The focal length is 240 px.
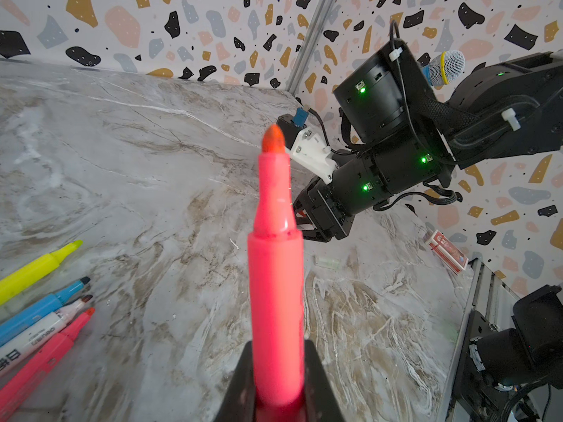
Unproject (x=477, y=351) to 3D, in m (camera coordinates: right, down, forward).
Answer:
(0.300, 0.202, 0.351)

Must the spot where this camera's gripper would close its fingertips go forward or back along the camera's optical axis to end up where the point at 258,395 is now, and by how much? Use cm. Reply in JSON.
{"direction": "back", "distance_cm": 2.7}

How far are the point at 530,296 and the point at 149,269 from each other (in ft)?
1.605

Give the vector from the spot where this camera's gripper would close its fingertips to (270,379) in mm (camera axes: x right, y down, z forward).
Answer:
(-4, -11, -31)

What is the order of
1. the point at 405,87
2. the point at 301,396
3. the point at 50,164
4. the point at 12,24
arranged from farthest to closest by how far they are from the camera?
the point at 12,24
the point at 50,164
the point at 405,87
the point at 301,396

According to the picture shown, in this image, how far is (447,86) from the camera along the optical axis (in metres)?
0.562

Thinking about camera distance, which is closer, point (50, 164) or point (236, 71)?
point (50, 164)

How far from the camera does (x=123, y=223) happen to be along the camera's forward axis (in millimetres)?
272

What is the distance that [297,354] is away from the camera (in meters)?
0.063

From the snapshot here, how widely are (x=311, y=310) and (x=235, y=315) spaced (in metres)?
0.101

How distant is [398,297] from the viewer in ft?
1.265

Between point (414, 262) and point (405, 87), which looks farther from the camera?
point (414, 262)

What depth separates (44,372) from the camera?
0.168 m

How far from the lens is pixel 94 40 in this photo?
44.0 centimetres

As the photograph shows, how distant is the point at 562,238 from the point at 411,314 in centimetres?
40.8

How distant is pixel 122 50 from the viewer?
476mm

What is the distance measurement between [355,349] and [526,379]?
0.241 metres

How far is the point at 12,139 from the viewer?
281 mm

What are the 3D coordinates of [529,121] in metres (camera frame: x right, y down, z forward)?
(0.187, -0.063, 0.178)

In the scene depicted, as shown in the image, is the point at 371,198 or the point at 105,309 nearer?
the point at 105,309

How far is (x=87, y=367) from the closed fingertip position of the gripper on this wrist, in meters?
0.189

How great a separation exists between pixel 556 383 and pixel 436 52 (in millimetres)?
610

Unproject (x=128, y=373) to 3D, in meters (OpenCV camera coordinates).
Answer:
(-0.125, 0.125, 0.192)

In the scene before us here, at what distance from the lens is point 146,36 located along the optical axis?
48.6 centimetres

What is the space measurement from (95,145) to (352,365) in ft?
1.389

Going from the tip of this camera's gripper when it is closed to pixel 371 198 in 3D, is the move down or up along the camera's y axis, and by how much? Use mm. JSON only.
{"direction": "up", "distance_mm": 66}

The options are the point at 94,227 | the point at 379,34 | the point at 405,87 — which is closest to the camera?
the point at 405,87
